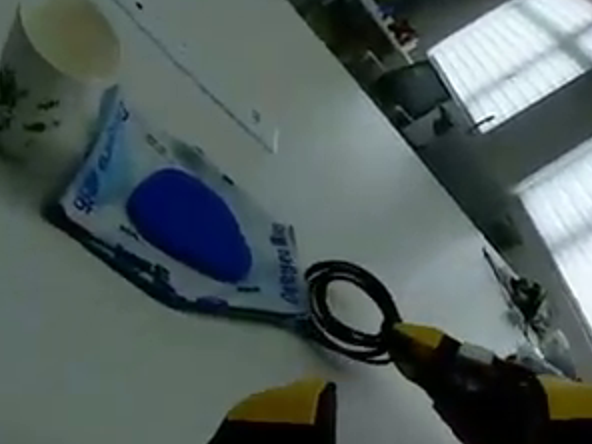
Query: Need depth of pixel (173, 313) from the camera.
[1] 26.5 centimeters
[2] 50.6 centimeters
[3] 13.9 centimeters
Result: [1]
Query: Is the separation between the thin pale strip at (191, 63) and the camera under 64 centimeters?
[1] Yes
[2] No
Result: [1]
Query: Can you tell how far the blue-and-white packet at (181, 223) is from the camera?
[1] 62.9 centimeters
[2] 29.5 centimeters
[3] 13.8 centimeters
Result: [2]
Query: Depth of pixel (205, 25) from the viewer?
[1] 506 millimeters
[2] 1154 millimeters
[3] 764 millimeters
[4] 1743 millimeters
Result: [1]
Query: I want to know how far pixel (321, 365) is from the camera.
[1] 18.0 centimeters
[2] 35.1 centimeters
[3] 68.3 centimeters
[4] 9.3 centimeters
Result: [2]
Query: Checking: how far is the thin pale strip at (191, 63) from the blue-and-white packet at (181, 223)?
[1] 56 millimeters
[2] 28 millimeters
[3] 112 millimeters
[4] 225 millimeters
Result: [4]
